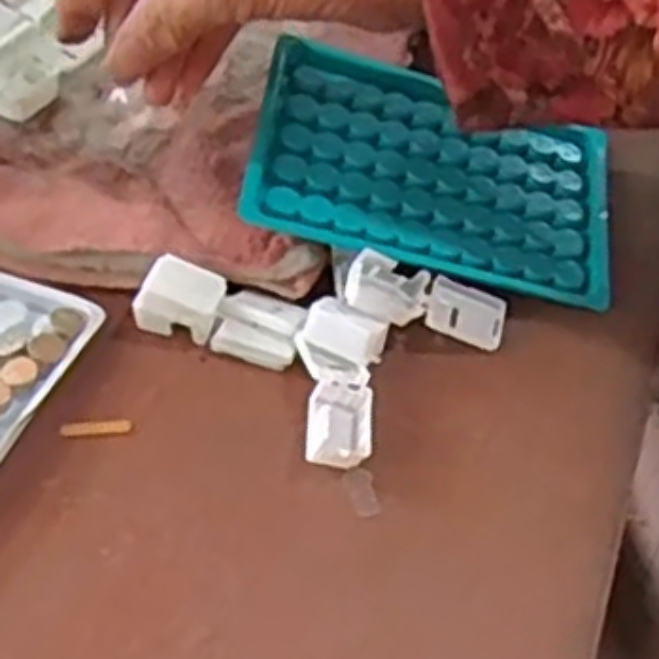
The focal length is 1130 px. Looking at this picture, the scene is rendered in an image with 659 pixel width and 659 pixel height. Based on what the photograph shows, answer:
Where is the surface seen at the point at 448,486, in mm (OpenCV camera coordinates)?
(38, 50, 355)

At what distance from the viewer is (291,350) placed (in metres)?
0.384

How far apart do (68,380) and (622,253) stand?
0.667 ft

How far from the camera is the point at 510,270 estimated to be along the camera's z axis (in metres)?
0.398

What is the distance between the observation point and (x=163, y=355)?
1.294 feet

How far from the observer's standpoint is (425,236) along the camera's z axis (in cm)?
39.9

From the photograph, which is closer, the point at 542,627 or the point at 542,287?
the point at 542,627

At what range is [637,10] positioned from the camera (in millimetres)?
339

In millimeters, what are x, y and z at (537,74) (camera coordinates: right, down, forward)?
(68, -83, 373)

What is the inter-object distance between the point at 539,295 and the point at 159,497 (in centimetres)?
14.7

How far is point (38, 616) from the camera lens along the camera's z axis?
335 mm

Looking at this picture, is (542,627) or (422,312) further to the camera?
(422,312)

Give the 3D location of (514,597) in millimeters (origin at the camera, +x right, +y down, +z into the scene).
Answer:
(56, 81, 331)

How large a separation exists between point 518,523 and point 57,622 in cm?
14.1

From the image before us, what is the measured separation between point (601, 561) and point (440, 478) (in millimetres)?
57

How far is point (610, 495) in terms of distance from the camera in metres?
0.351

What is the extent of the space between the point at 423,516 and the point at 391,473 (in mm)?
19

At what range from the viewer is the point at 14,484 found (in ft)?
1.190

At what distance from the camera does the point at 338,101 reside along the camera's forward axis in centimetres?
43.1

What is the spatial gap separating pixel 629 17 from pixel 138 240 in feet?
0.586
